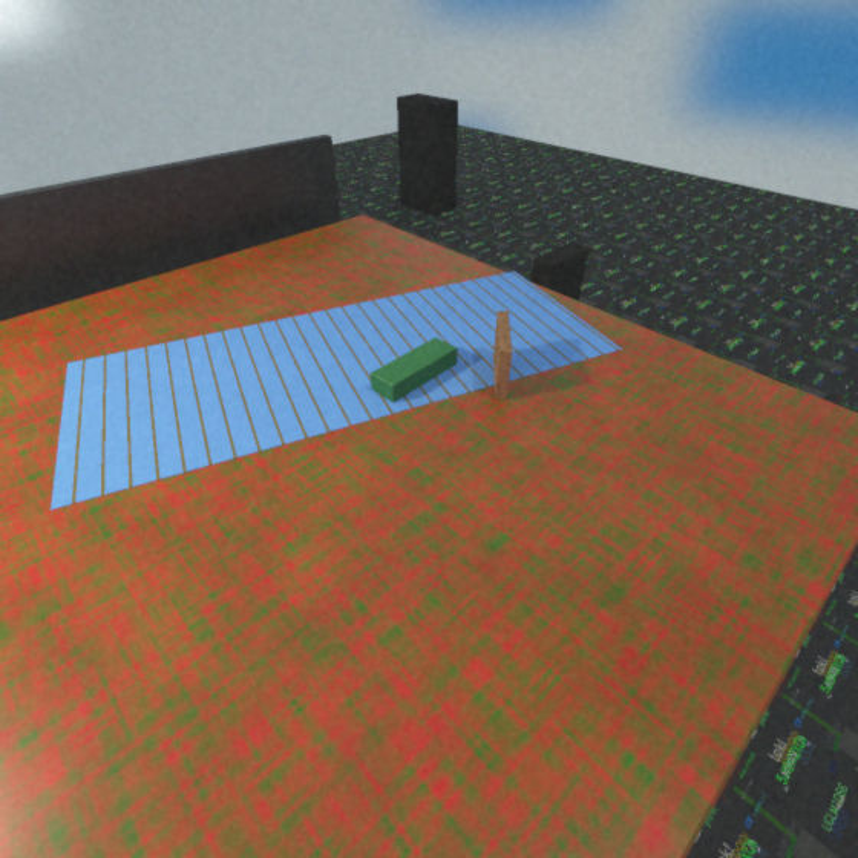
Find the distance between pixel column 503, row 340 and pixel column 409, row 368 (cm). 9
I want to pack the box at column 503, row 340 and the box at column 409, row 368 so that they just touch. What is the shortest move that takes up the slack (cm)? 4
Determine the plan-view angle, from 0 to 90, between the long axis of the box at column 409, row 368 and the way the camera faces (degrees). 44
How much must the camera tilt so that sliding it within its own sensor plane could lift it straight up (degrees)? 40
